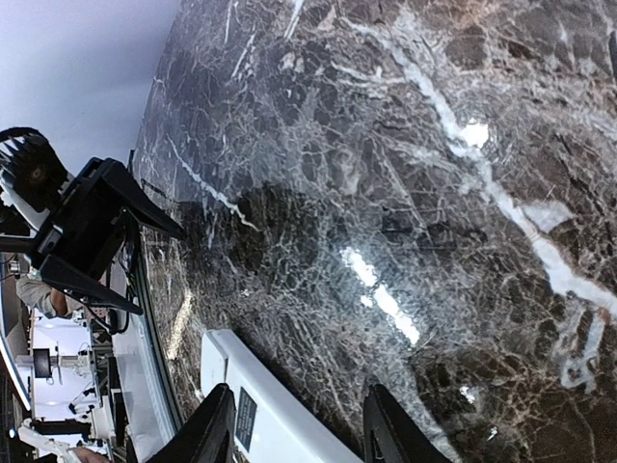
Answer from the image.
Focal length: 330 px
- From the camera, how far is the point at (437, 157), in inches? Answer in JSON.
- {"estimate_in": 3.9}
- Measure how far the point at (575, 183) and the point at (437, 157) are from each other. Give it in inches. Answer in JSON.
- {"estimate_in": 1.8}
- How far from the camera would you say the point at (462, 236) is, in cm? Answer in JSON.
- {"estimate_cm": 9.1}
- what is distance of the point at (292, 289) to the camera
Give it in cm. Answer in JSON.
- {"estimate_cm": 15.6}
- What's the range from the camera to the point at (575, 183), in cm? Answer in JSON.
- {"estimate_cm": 6.4}
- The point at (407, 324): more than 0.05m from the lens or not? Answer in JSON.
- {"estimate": true}
